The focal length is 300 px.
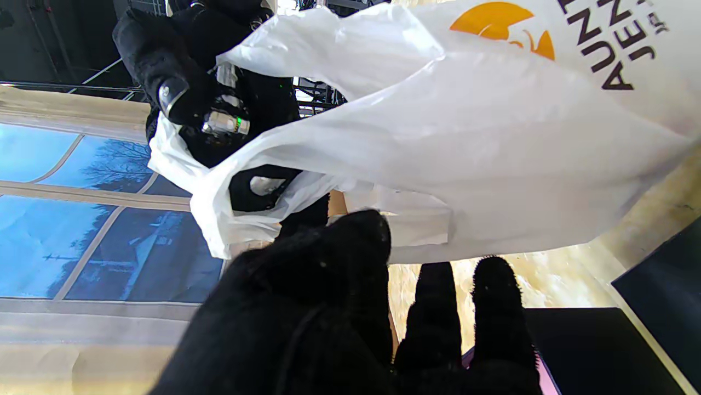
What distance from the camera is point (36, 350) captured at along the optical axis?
402 millimetres

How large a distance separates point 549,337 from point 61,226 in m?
0.791

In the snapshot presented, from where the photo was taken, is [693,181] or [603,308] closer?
[693,181]

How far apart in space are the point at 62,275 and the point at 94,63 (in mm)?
4242

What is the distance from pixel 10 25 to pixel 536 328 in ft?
15.676

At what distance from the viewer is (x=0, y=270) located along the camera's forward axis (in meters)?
0.479

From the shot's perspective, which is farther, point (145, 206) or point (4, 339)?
point (145, 206)

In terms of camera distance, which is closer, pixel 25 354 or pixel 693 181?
pixel 693 181

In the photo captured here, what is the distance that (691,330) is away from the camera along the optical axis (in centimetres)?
13.2

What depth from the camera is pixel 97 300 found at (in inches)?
18.84

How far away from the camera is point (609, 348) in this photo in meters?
0.162

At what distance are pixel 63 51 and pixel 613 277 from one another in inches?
190.85

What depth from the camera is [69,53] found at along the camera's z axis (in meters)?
3.297

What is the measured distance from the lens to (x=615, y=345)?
16.4cm

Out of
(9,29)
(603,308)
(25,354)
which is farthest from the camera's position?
(9,29)

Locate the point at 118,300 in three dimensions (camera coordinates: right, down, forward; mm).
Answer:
(-377, 161, 486)

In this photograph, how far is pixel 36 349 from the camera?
0.402 metres

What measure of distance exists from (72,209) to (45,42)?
406.2 cm

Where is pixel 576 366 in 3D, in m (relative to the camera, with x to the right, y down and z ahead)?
(0.117, 0.083, 0.150)

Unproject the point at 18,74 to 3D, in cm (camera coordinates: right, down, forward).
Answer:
(-341.3, -132.0, 302.5)

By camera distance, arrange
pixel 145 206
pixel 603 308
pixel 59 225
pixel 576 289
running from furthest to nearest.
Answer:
pixel 145 206 → pixel 59 225 → pixel 576 289 → pixel 603 308

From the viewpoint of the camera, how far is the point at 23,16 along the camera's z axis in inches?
115.68

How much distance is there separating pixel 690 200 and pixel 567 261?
83 mm
